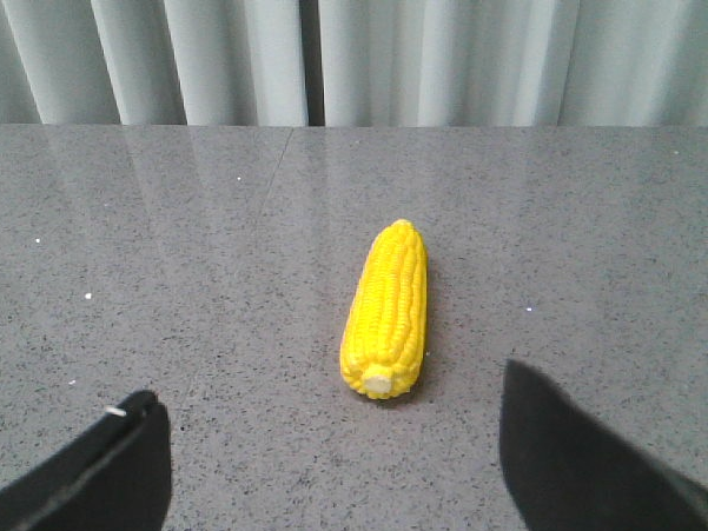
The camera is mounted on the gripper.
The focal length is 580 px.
Distance from the end of the fingers to the corn, please. 230mm
